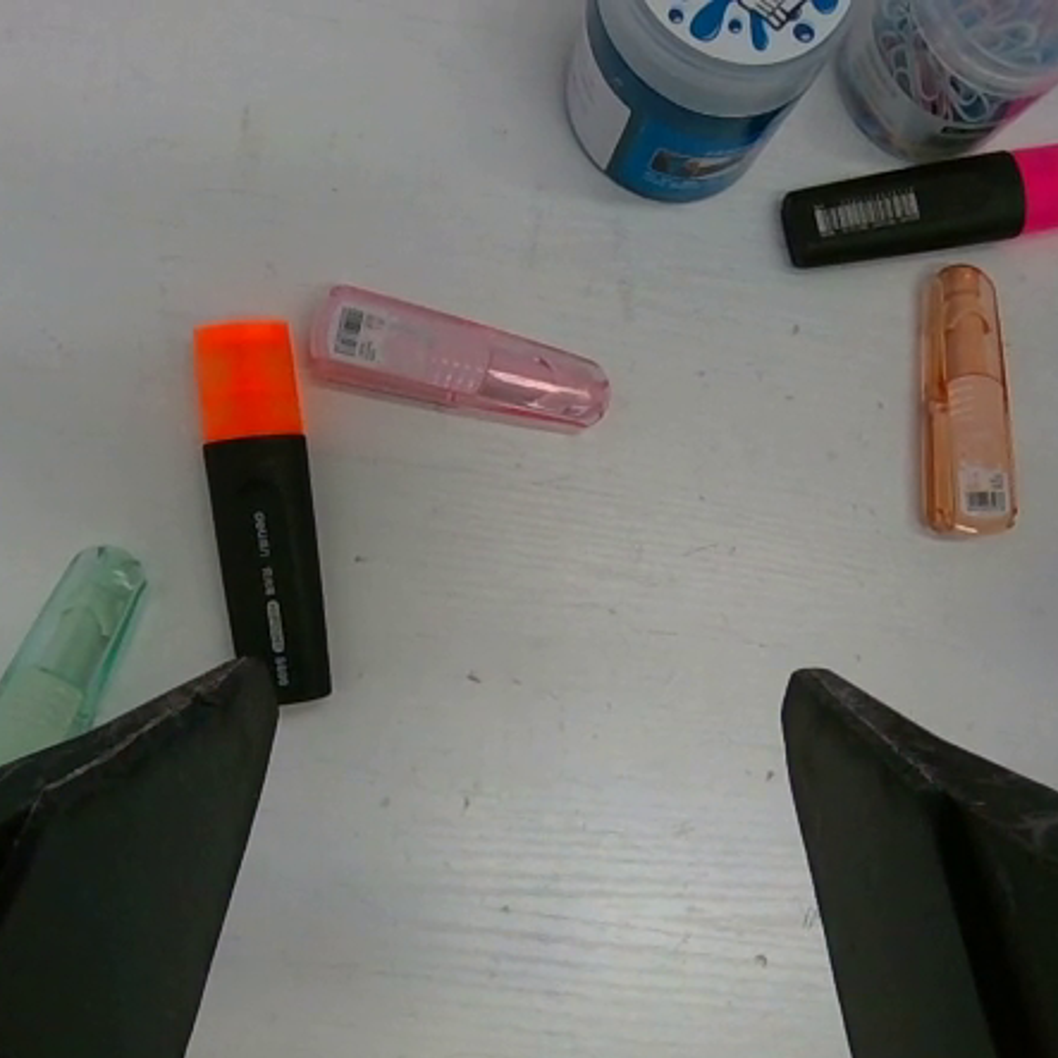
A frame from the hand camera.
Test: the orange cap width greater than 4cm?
no
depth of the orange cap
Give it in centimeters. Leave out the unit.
25.1
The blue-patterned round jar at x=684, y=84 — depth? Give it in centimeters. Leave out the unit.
22.7
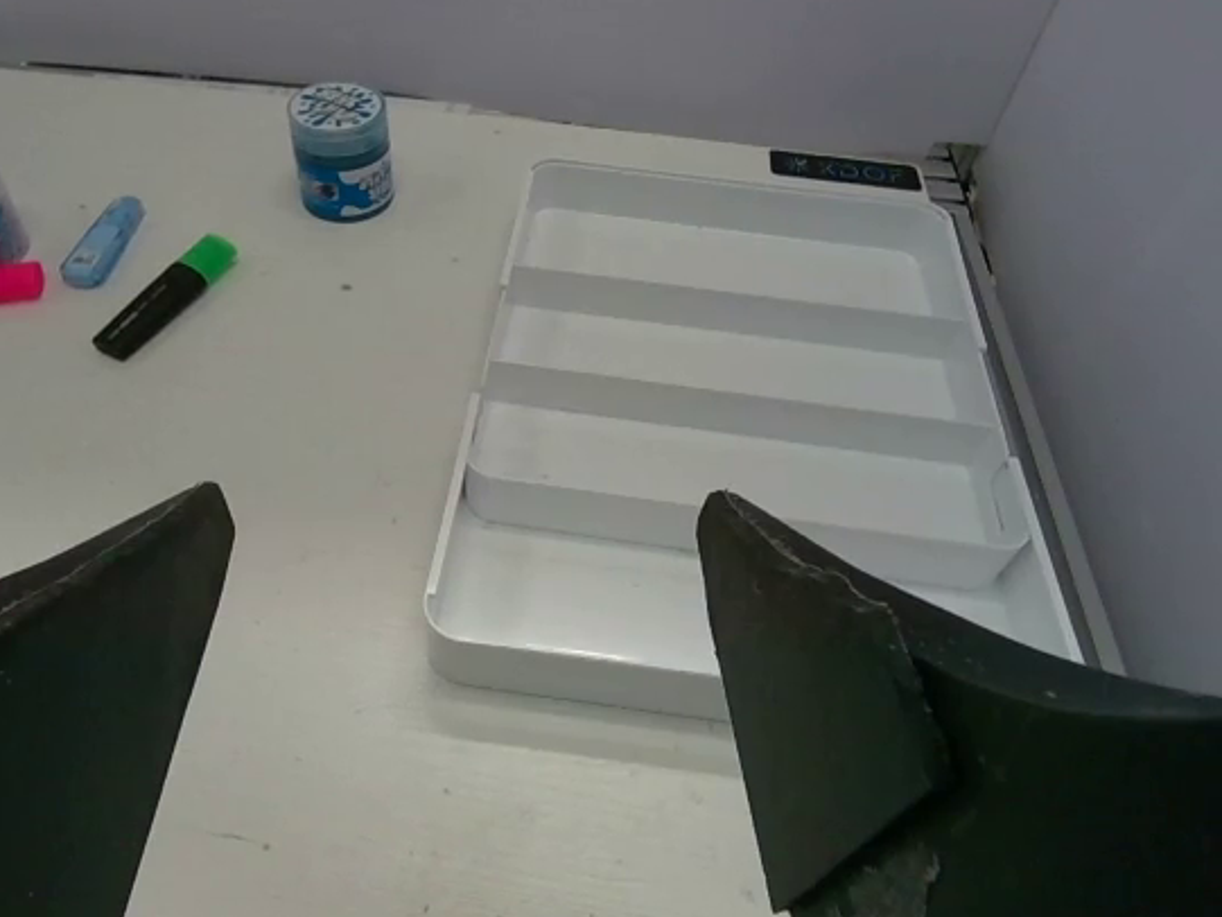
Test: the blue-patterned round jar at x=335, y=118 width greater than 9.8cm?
no
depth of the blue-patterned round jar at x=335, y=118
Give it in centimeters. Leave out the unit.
56.2
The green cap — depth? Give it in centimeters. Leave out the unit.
55.5
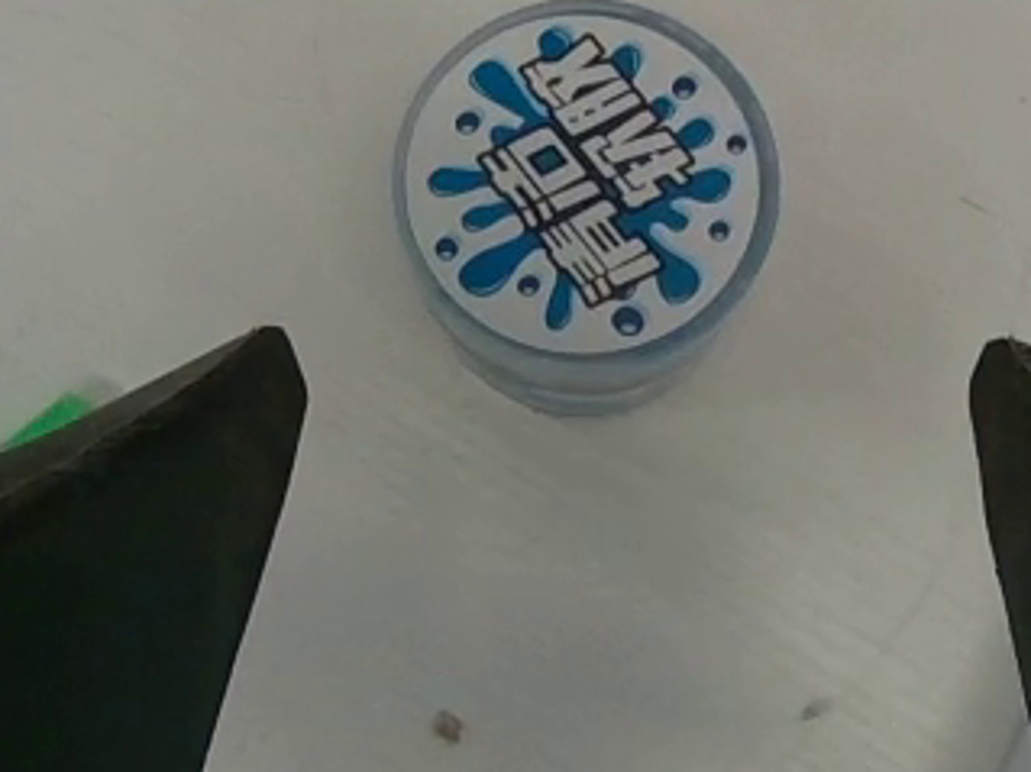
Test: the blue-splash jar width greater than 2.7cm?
yes
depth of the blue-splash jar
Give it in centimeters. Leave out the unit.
21.0
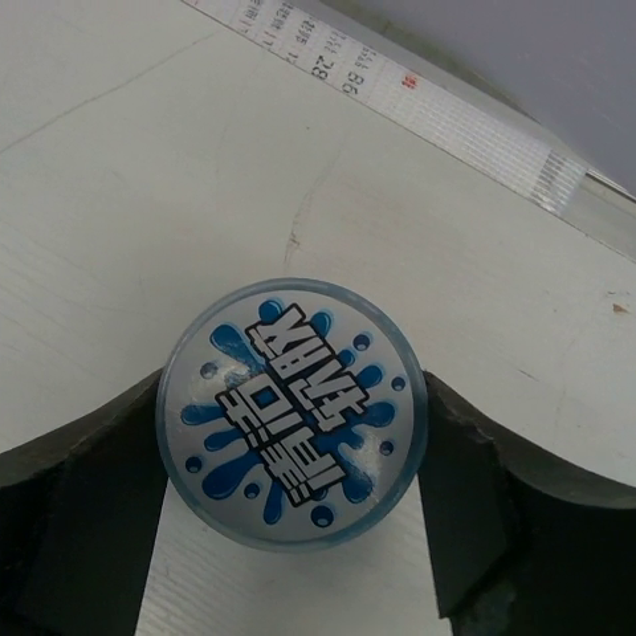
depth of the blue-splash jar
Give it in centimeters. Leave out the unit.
11.9
